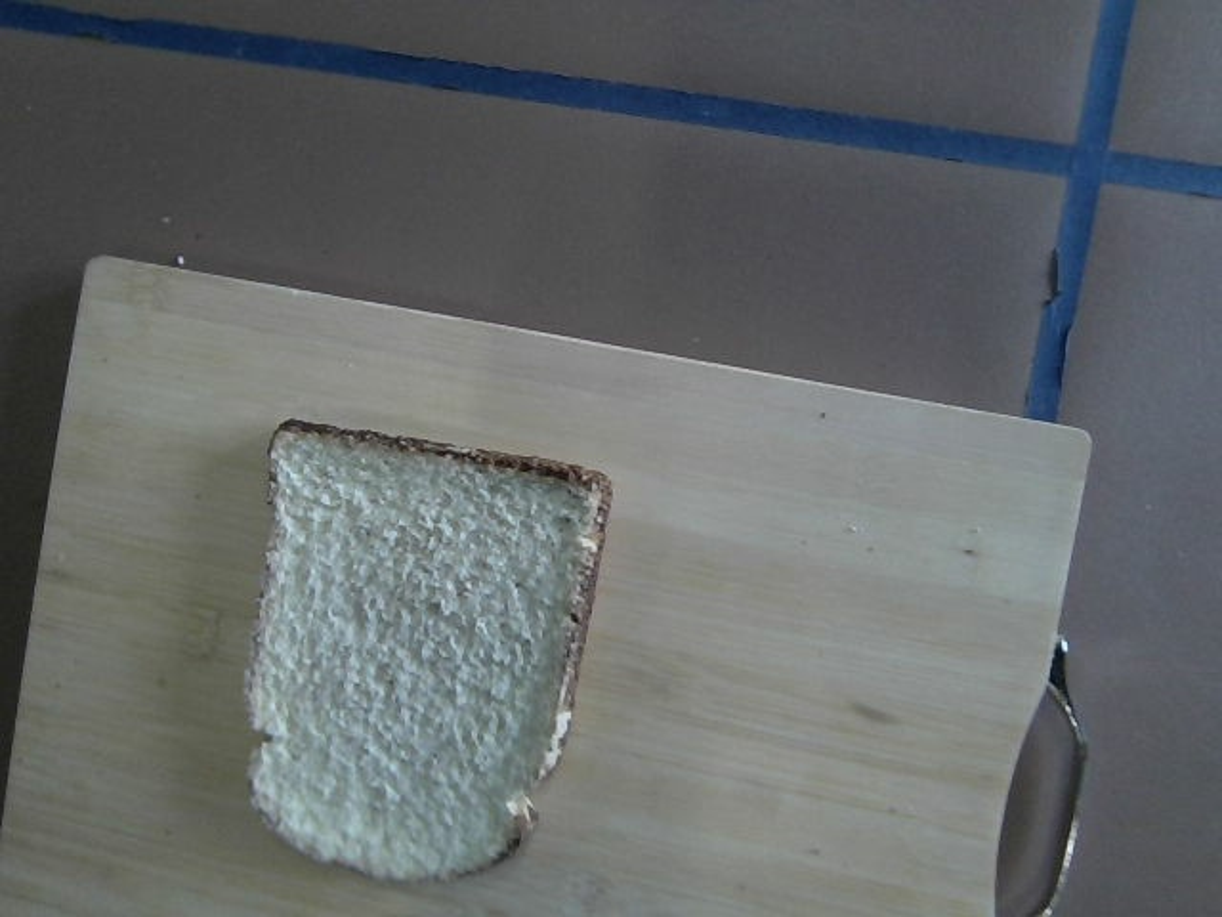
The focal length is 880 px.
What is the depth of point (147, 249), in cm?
31.7
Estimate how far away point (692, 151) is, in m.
0.300
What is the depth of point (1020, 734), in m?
0.281
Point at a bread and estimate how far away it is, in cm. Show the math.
Pixel: (426, 602)
Edges: (376, 875), (444, 446)
Size in the image = sqrt((444 - 376)^2 + (875 - 446)^2) = 434 px
Real size ≈ 14.7 cm
Depth = focal length * real size / size in the image = 880 * 14.7 / 434 = 29.8 cm
